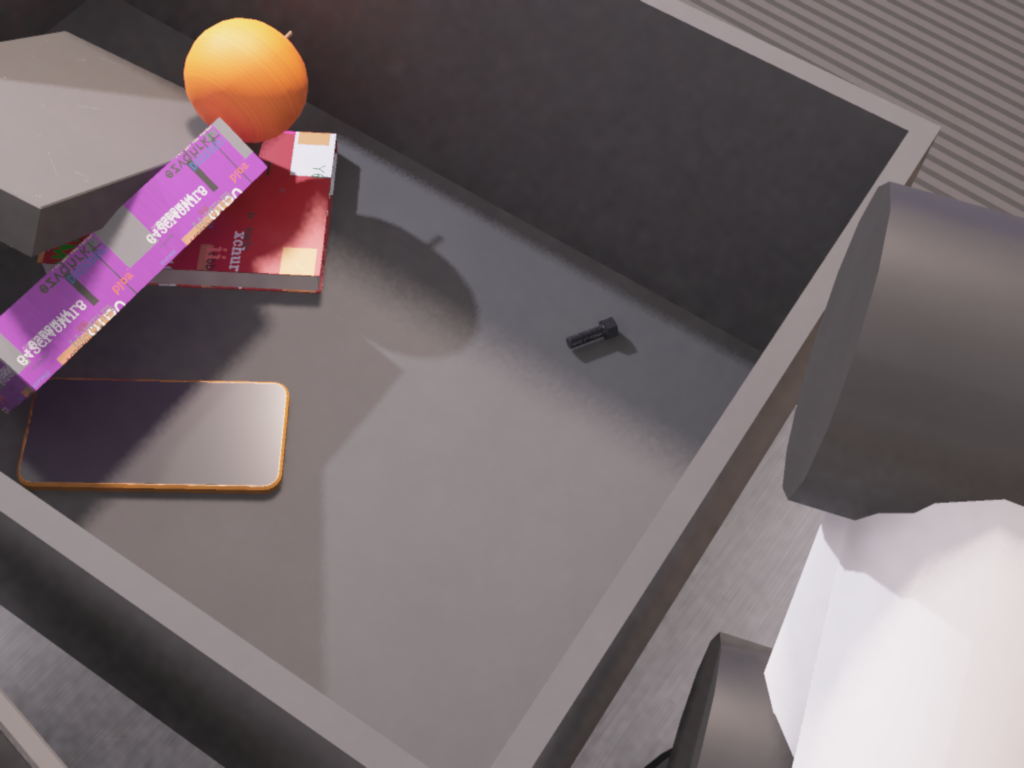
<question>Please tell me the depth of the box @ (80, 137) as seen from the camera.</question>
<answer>The depth is 0.696 m.</answer>
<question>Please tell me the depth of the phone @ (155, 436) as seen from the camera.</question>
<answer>The depth is 0.725 m.</answer>
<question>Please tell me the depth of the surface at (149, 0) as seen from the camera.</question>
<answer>The depth is 0.899 m.</answer>
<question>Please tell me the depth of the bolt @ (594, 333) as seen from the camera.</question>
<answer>The depth is 0.780 m.</answer>
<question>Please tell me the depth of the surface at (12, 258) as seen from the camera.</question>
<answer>The depth is 0.794 m.</answer>
